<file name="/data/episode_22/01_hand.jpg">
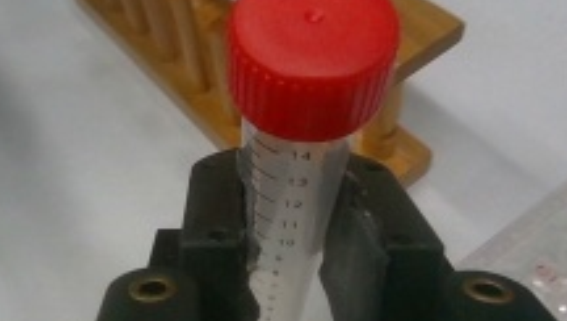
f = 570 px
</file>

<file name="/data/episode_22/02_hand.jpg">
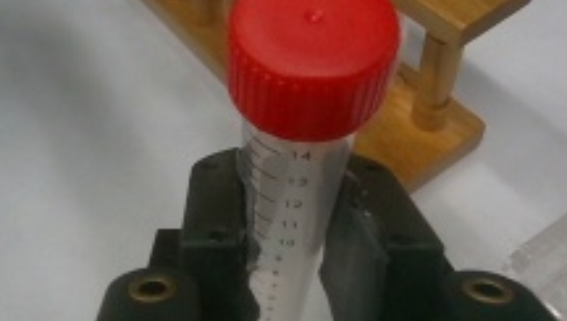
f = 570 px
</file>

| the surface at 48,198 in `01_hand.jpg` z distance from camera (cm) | 27 |
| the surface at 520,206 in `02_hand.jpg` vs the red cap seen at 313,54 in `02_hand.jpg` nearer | red cap seen at 313,54 in `02_hand.jpg` |
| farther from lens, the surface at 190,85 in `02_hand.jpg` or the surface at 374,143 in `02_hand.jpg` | surface at 190,85 in `02_hand.jpg` |
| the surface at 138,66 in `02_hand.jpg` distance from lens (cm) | 30 |
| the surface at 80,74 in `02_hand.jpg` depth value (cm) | 30 |
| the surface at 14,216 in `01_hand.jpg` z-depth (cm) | 26 |
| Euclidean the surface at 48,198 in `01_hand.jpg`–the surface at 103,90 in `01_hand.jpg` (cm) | 8 |
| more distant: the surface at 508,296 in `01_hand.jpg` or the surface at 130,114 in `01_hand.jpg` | surface at 130,114 in `01_hand.jpg` |
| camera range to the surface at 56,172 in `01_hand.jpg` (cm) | 28 |
